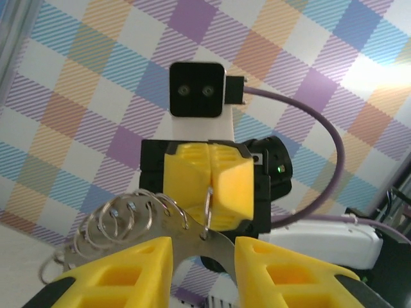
How far into the scene is the point at (183, 210), counting from the camera? I need it in millimetres. -> Approximately 117 mm.
Between the point at (311, 140) and the point at (10, 262), what's the distance? I need it in millimetres. -> Approximately 751 mm.
What's the range from the camera to the point at (243, 279)? I need it in millimetres. -> Approximately 78 mm.
What depth does the camera see the point at (257, 205) at? I need it in millimetres. -> Approximately 189 mm.
How much more distant from the viewpoint is the point at (311, 140) than the point at (10, 262)? I need it in millimetres. -> Approximately 129 mm.
The point at (136, 221) or the point at (402, 167): which one is farther away from the camera? -> The point at (402, 167).
